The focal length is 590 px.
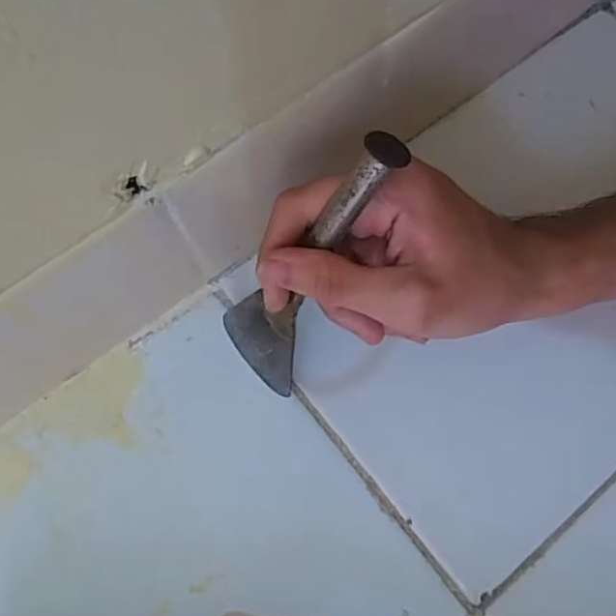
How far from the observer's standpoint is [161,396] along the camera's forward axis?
1.003 feet

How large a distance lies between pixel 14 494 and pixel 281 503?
130 mm

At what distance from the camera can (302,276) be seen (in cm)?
23.1

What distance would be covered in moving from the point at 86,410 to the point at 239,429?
0.08 meters

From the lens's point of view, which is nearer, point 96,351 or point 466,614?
point 466,614

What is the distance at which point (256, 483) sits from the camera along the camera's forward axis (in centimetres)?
29.2

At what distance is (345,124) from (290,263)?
8.4cm

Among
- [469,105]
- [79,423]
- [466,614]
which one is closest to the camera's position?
[466,614]

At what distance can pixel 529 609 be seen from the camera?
0.967ft

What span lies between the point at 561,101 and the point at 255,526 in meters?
0.29

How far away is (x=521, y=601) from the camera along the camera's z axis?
297 millimetres

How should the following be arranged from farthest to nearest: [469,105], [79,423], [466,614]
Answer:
1. [469,105]
2. [79,423]
3. [466,614]

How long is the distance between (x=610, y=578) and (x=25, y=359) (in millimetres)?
308

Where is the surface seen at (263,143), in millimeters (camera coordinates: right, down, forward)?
(-19, -69, 241)

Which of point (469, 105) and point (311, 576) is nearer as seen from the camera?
point (311, 576)

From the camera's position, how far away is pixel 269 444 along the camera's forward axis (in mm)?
296

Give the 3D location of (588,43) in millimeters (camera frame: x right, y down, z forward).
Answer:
(173, -164, 352)

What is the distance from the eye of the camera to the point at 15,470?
0.30 m

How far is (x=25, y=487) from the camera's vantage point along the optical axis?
0.974 ft

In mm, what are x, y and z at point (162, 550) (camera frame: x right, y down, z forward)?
(-67, 111, 285)

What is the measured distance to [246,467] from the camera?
0.29m

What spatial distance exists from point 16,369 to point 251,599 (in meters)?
0.16

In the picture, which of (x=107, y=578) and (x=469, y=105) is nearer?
(x=107, y=578)
